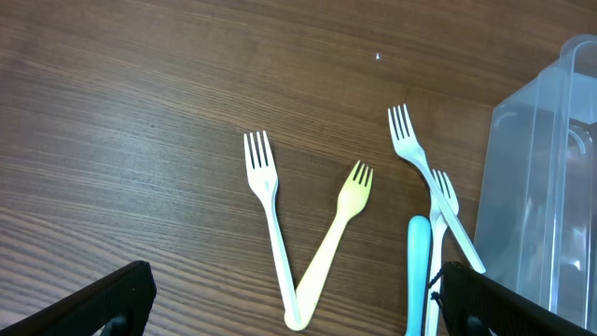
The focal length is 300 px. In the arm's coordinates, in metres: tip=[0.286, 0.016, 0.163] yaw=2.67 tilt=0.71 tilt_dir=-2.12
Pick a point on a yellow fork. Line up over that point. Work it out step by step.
Yellow fork: at (353, 196)
Going straight down, the gripper lands at: (284, 258)
Error right in the image: about 0.061 m
Error up in the image: about 0.054 m
Image right, in the arm's axes = (cos(yaw), sin(yaw)) = (cos(2.67), sin(2.67)) = (-0.891, 0.454)
Image up, in the arm's axes = (-sin(yaw), cos(yaw)) = (-0.454, -0.891)
Move = error right * image right + error up * image up = 0.061 * (-0.891, 0.454) + 0.054 * (-0.454, -0.891) = (-0.079, -0.020) m
New position = tip + move = (0.286, 0.016) + (-0.079, -0.020) = (0.207, -0.004) m
Distance to move = sqrt((-0.079)^2 + (-0.020)^2) = 0.081 m
Lined up before moving (within 0.02 m)? 0.081 >= 0.02, so no
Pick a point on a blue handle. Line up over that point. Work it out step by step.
Blue handle: at (420, 227)
Going straight down, the gripper lands at: (284, 258)
Error right in the image: about 0.125 m
Error up in the image: about 0.028 m
Image right, in the arm's axes = (cos(yaw), sin(yaw)) = (cos(2.67), sin(2.67)) = (-0.891, 0.454)
Image up, in the arm's axes = (-sin(yaw), cos(yaw)) = (-0.454, -0.891)
Move = error right * image right + error up * image up = 0.125 * (-0.891, 0.454) + 0.028 * (-0.454, -0.891) = (-0.124, 0.032) m
New position = tip + move = (0.286, 0.016) + (-0.124, 0.032) = (0.162, 0.048) m
Distance to move = sqrt((-0.124)^2 + 0.032^2) = 0.128 m
Lined up before moving (within 0.02 m)? 0.128 >= 0.02, so no
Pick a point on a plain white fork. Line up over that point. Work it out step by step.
Plain white fork: at (440, 176)
Going straight down, the gripper lands at: (284, 258)
Error right in the image: about 0.151 m
Error up in the image: about 0.077 m
Image right, in the arm's axes = (cos(yaw), sin(yaw)) = (cos(2.67), sin(2.67)) = (-0.891, 0.454)
Image up, in the arm's axes = (-sin(yaw), cos(yaw)) = (-0.454, -0.891)
Move = error right * image right + error up * image up = 0.151 * (-0.891, 0.454) + 0.077 * (-0.454, -0.891) = (-0.169, 0.000) m
New position = tip + move = (0.286, 0.016) + (-0.169, 0.000) = (0.117, 0.016) m
Distance to move = sqrt((-0.169)^2 + 0.000^2) = 0.169 m
Lined up before moving (within 0.02 m)? 0.169 >= 0.02, so no
